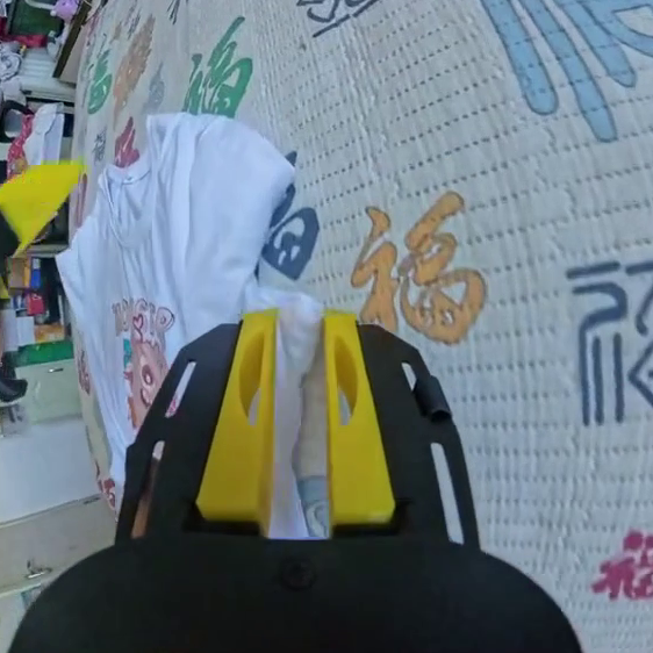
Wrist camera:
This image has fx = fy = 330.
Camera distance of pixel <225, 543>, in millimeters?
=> 47 millimeters
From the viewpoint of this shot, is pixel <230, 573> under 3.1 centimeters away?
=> no
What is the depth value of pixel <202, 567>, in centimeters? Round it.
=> 4 centimeters
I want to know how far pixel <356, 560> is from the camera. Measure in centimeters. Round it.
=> 5 centimeters
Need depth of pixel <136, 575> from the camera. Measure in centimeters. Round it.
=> 4 centimeters
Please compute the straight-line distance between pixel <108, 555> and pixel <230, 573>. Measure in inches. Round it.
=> 1 inch
